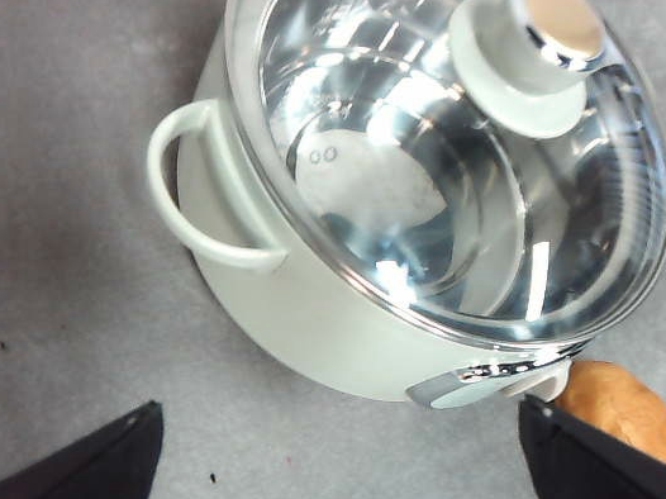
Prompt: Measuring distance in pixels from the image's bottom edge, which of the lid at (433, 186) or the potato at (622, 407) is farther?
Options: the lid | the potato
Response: the lid

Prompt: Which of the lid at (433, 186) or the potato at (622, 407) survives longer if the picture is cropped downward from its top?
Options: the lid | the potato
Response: the potato

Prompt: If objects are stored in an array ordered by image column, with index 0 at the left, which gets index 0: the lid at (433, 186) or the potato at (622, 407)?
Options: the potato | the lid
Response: the lid

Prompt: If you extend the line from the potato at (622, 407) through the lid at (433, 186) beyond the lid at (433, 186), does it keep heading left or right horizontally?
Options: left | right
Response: left

